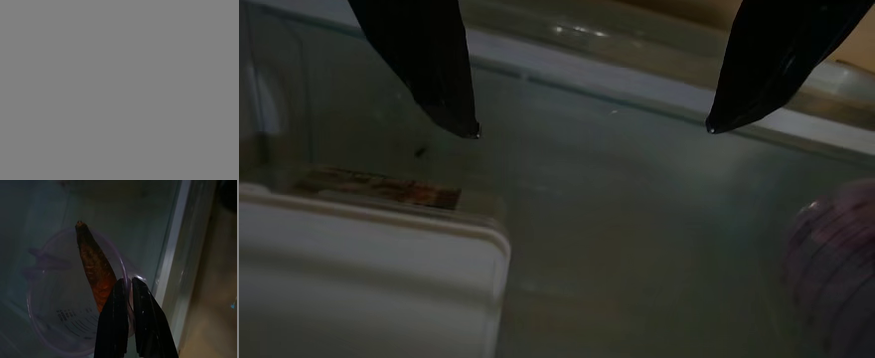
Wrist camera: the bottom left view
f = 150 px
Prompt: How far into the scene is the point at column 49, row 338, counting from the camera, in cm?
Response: 12.1 cm

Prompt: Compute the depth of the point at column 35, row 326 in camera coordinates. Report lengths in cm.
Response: 12.4 cm

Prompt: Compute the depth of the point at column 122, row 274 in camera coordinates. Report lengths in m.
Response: 0.108 m

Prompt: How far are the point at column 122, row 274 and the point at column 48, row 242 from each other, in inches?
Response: 3.1 in

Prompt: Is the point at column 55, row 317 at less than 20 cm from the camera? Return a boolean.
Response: True

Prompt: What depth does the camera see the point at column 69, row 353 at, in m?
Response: 0.107 m

